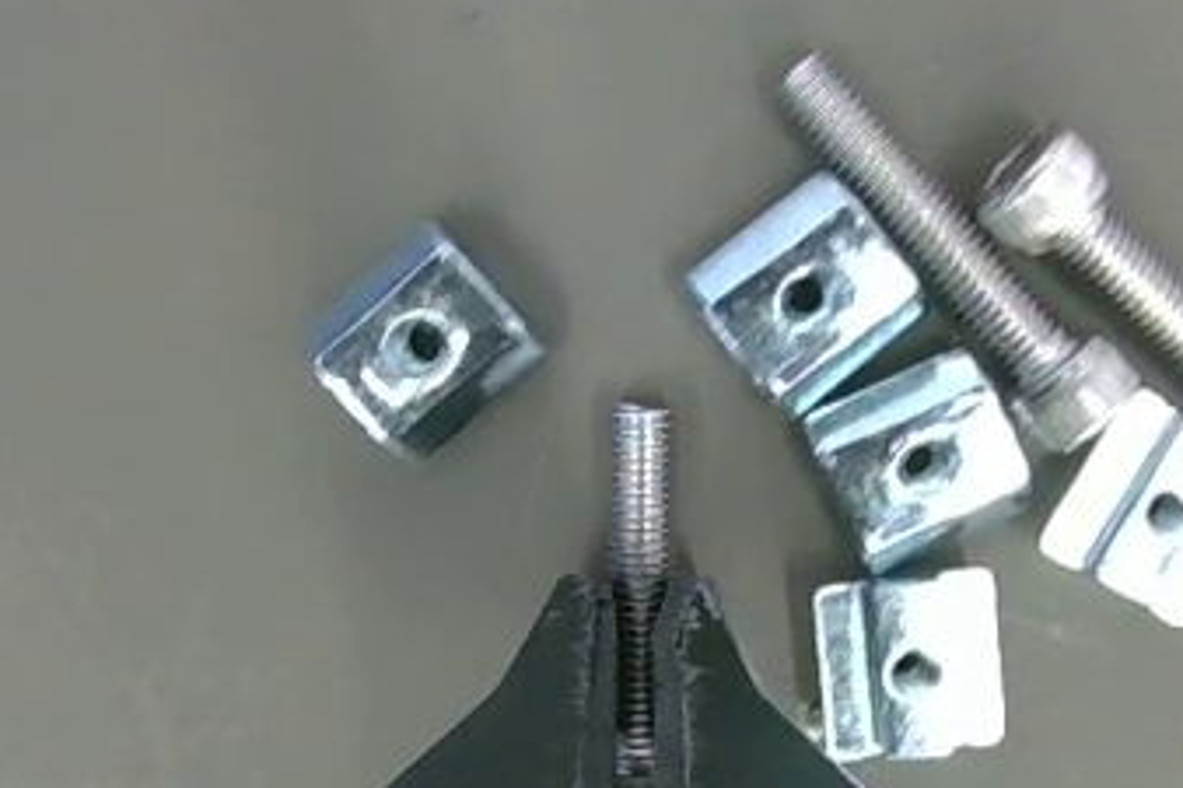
x, y, z in cm of the little square silver nut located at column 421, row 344 relative to the camera (x forward, y left, z up)?
(14.5, 2.2, 1.0)

Estimate the offset from the camera to the silver screw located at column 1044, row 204 in cm, expressed along x forward, y left, z up.
(13.7, -4.2, 2.3)

